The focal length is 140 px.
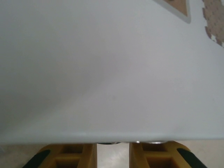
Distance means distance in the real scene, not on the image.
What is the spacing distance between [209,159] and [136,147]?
23.1 cm

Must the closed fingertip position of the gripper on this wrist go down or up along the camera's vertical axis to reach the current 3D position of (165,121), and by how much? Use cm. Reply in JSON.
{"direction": "up", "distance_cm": 2.2}

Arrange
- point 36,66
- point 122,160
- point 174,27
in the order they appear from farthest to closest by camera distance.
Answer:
point 122,160 → point 174,27 → point 36,66

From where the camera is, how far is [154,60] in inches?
1.79

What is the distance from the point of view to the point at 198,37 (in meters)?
0.060

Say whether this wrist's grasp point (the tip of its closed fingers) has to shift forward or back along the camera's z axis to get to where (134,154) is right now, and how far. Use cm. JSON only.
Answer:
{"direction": "back", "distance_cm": 3.7}

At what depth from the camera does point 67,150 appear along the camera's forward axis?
2.61 inches

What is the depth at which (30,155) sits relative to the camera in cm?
9.4

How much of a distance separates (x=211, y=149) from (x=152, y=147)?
0.749ft

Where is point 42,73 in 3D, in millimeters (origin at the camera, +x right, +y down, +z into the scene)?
(-16, -2, 31)

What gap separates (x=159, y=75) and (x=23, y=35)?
1.55 inches

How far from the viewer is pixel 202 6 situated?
68mm

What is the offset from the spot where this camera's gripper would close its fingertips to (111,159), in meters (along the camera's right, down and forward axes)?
(0.000, 0.038, 0.034)

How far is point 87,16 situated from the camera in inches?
1.53

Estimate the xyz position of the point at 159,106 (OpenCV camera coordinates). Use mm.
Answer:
(15, 7, 42)

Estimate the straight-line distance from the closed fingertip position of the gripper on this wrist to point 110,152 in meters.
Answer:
0.047

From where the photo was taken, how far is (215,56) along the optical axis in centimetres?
6.2

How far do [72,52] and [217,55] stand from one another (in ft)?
0.220

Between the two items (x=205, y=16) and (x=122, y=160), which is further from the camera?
(x=122, y=160)

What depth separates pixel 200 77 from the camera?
0.054m

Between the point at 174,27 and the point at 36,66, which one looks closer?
the point at 36,66

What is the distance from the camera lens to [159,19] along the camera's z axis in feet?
0.171

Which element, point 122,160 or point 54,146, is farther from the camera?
point 122,160

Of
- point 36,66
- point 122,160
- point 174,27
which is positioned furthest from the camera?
point 122,160

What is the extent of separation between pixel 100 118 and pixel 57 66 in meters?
0.017

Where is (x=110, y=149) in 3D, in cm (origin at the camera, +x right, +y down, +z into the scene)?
(0.1, 6.3, 12.9)

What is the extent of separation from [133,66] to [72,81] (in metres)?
0.019
